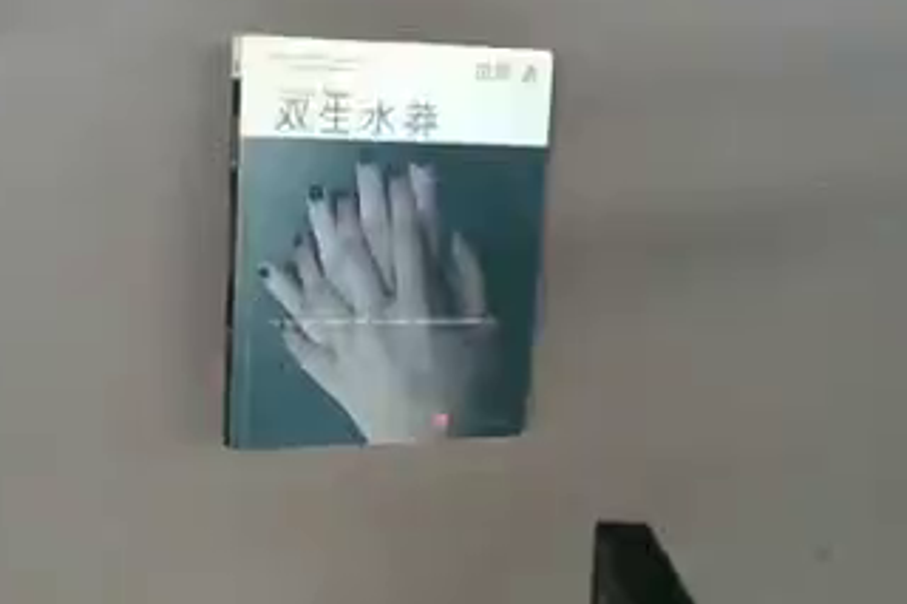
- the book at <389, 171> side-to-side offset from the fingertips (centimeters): right: 3.0
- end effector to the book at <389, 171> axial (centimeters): 41.5
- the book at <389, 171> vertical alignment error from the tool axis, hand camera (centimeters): up: 0.3
